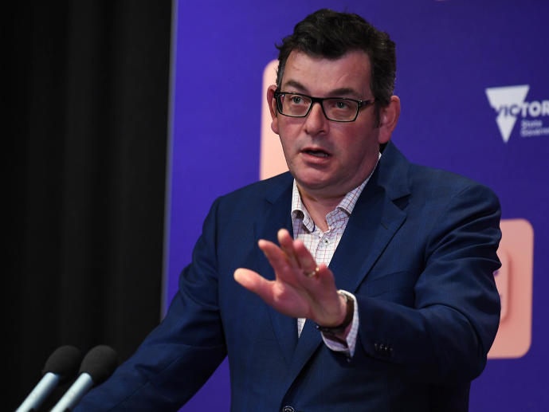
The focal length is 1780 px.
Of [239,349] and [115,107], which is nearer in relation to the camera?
[239,349]

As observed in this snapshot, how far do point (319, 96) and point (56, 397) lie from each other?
4350 millimetres

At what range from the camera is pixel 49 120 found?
833 cm

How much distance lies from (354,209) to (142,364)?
2.18 feet

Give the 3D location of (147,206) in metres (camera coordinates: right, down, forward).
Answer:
(-0.56, 0.00, 7.88)

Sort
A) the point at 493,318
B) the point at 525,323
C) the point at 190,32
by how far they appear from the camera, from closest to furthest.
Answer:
the point at 493,318
the point at 525,323
the point at 190,32

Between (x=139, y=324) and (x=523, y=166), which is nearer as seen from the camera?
(x=523, y=166)

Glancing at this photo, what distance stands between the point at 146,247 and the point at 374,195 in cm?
342

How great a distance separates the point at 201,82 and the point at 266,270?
109 inches

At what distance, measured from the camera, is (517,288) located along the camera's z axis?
6011 millimetres

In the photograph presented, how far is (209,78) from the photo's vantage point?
7.23 meters

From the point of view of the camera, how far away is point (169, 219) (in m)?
7.34

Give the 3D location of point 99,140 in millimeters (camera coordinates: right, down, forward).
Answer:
(-791, -295, 8036)

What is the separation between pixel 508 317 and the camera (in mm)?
6007

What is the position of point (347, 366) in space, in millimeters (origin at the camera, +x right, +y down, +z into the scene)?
(139, 304, 3363)

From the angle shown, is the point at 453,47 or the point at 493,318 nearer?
the point at 493,318

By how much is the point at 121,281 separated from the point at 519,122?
2.39m

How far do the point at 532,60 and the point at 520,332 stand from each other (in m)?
0.93

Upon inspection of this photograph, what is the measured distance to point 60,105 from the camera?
833cm

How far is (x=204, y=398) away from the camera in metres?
7.11

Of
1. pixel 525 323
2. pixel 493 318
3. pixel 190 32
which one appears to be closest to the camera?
pixel 493 318

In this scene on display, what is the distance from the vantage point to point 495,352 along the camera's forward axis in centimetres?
607

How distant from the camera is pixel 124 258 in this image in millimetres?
7836
